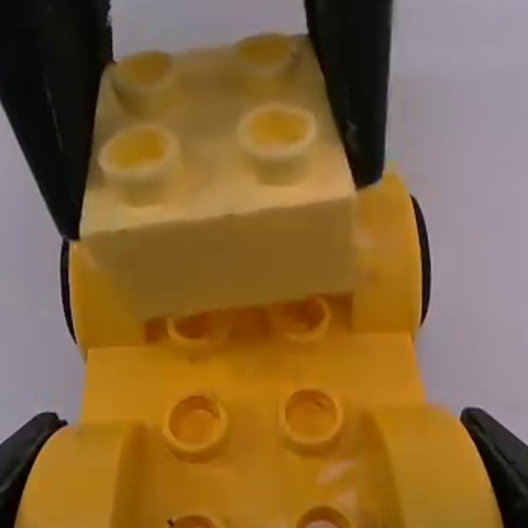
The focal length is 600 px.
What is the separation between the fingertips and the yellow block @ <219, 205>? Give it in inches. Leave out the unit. 1.7
